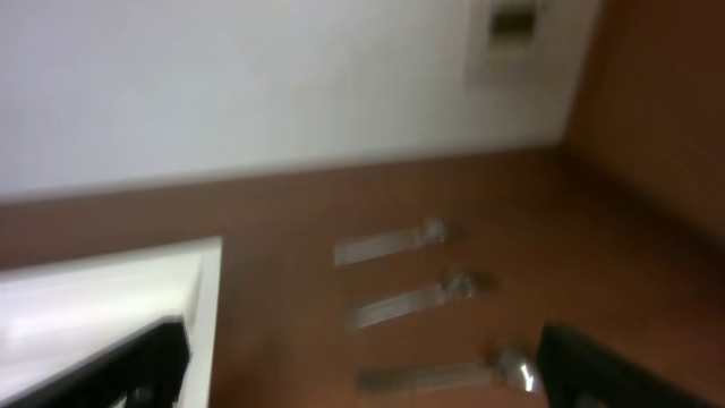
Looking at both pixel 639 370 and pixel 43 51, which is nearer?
pixel 639 370

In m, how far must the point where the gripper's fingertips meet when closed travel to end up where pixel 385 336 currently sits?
0.292

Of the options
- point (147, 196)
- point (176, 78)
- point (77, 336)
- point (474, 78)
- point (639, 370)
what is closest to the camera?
point (639, 370)

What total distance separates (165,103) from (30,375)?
1.247 ft

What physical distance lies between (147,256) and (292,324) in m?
0.174

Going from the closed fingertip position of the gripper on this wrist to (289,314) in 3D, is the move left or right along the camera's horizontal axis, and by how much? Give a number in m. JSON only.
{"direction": "left", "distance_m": 0.074}

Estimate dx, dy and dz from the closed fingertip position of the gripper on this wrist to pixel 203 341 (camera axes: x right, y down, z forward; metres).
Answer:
(-0.134, 0.085, 0.219)

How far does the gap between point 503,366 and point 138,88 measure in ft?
1.946

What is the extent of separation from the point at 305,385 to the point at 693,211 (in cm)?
57.9

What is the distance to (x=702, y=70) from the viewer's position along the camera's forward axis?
491 mm

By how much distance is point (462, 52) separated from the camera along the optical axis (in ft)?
1.976

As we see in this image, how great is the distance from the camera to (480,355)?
34.9 centimetres

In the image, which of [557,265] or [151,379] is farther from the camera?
[557,265]

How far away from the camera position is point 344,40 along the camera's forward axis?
1.833 ft

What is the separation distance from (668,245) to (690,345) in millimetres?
166

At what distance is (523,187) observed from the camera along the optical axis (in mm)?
592

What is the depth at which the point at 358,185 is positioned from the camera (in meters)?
0.605

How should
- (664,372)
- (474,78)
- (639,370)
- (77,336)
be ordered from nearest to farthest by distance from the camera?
(639,370), (664,372), (77,336), (474,78)

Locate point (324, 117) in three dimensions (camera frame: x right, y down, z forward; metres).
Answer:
(-0.058, -0.143, 0.616)

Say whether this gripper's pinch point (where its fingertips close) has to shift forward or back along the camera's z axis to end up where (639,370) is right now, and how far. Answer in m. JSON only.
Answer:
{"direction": "back", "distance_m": 0.028}

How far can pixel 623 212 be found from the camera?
532mm

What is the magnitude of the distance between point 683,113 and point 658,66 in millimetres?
82

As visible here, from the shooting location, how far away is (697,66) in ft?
1.628

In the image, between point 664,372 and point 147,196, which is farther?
point 147,196

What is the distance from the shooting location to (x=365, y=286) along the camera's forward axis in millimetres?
424

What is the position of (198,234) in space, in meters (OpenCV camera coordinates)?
(-0.222, 0.043, 0.507)

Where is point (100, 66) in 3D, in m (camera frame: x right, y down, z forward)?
(-0.366, -0.192, 0.514)
